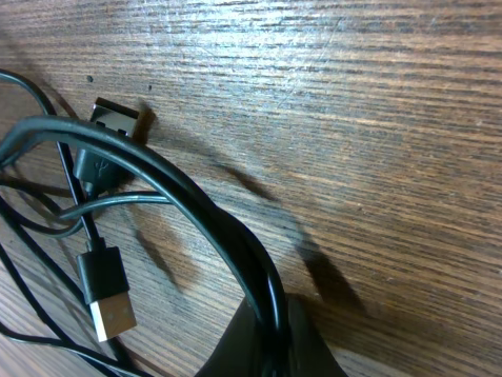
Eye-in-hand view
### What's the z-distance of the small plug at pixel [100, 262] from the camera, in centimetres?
11.5 centimetres

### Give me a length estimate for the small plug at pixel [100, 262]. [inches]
1.2 inches

